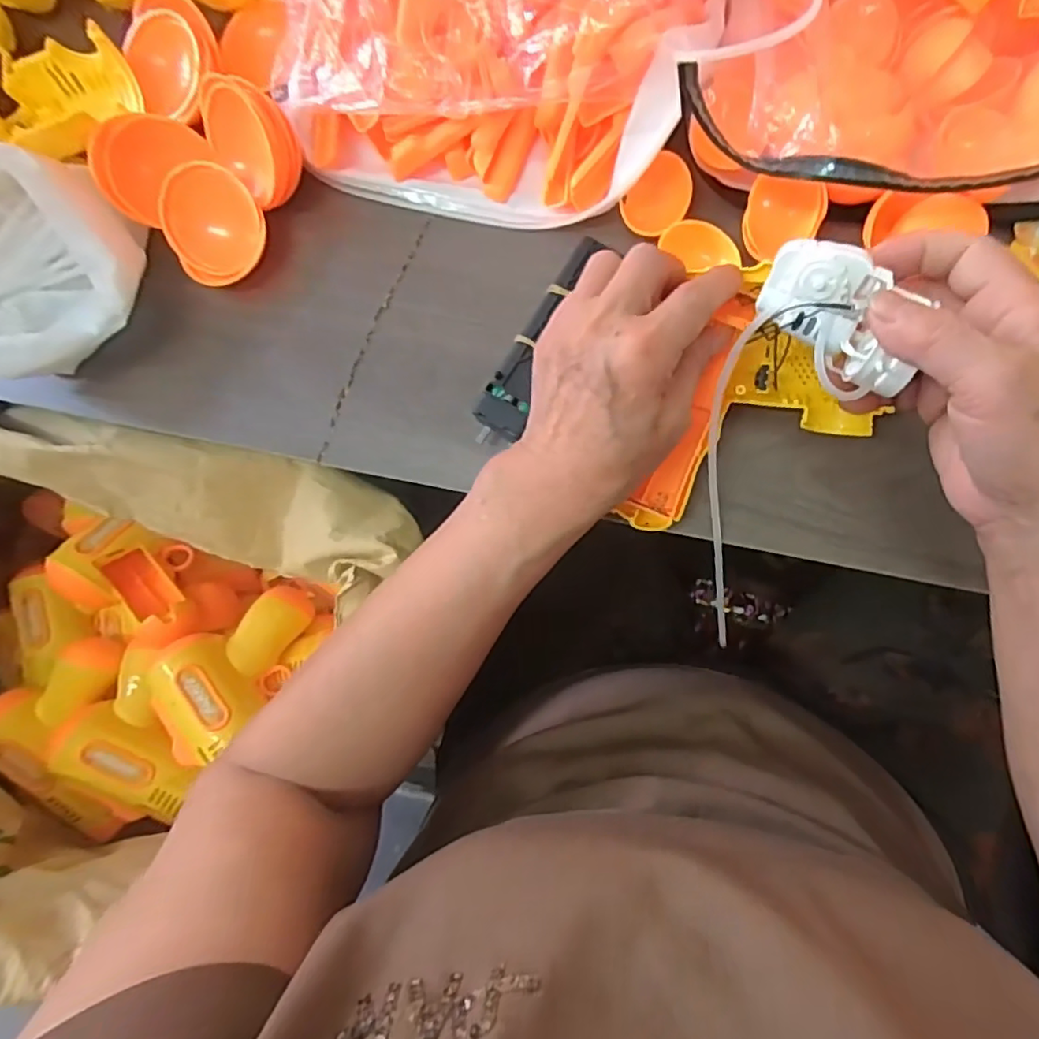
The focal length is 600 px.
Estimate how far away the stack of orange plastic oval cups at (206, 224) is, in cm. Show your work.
Endpoints: (212, 161), (212, 288)
Actual size ~ 7.0 cm
Size in the image = 288 - 161 = 127 px
Distance from the camera = focal length * actual size / size in the image = 600 * 7.0 / 127 = 33.1 cm
